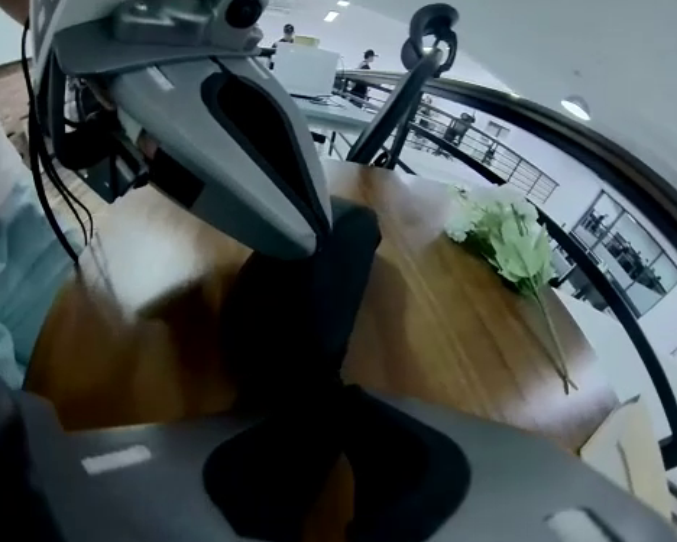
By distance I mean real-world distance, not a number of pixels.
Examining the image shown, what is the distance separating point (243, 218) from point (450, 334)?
0.551ft

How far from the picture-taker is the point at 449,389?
128 millimetres

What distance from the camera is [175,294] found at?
131 mm

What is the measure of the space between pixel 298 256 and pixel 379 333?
89mm

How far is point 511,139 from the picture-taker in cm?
369.0

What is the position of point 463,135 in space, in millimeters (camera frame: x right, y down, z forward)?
(2479, -2782, 3645)

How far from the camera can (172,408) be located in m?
0.086

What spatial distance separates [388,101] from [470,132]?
4.832 metres

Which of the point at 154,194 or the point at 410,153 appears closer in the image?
the point at 154,194

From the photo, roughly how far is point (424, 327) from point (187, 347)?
0.165 m

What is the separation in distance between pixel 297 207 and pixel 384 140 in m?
0.472

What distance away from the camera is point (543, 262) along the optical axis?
201 mm

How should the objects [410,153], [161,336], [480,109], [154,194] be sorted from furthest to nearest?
[410,153] > [480,109] > [154,194] > [161,336]

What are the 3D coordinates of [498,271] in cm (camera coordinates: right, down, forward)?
(21.2, -0.2, 24.9)

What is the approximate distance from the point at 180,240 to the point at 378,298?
0.567 ft

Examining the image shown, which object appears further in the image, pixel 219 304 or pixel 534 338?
pixel 534 338

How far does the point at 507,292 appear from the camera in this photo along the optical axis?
8.76 inches

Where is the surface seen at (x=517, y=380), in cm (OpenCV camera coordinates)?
(15.2, 9.3, 14.0)

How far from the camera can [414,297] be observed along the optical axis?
0.182 metres

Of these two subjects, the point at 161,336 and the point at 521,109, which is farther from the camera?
the point at 521,109

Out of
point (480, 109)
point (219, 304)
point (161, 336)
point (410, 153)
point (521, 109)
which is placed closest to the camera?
point (161, 336)

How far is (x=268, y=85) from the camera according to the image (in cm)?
9.1

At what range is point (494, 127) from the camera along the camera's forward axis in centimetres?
370.9
